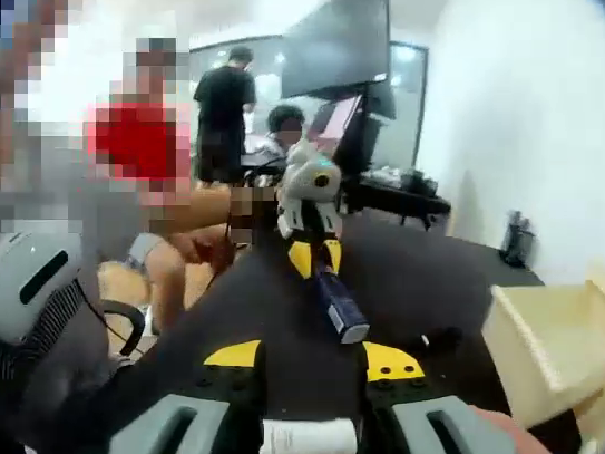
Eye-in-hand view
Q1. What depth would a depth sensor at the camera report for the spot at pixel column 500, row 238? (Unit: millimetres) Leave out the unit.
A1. 616

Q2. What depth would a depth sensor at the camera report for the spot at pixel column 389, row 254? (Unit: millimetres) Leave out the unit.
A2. 428

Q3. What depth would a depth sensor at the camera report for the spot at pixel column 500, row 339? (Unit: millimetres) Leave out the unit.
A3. 134

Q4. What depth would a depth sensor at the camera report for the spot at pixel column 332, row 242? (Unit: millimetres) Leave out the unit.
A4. 331

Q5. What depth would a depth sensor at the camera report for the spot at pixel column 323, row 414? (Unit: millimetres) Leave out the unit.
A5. 136

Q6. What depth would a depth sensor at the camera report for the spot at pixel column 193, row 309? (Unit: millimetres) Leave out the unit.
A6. 231

